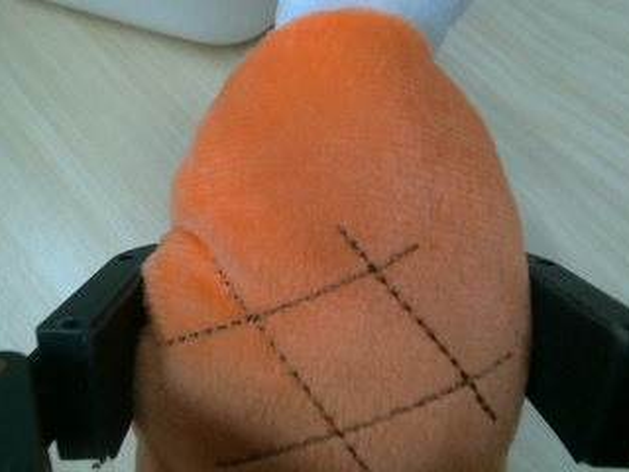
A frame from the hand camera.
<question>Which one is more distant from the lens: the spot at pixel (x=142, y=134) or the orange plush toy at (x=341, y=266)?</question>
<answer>Looks like the spot at pixel (x=142, y=134).</answer>
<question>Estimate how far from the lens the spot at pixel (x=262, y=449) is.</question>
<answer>The camera is 6.2cm from the spot at pixel (x=262, y=449).</answer>
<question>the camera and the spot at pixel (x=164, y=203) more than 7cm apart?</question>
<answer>yes</answer>
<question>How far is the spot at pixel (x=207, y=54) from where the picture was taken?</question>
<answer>I'd estimate 18.8cm.</answer>
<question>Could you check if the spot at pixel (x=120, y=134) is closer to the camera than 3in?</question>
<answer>no</answer>
